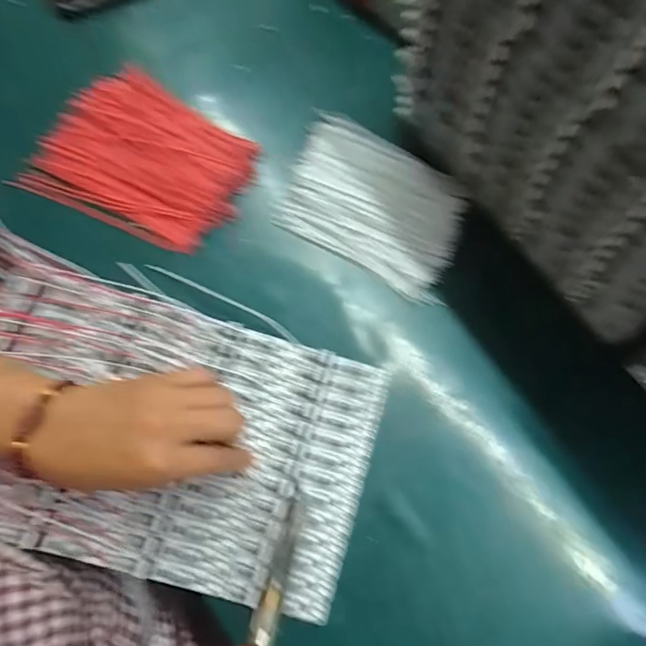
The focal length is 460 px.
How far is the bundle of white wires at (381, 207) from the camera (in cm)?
41.5
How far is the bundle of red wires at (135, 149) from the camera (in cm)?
39.9
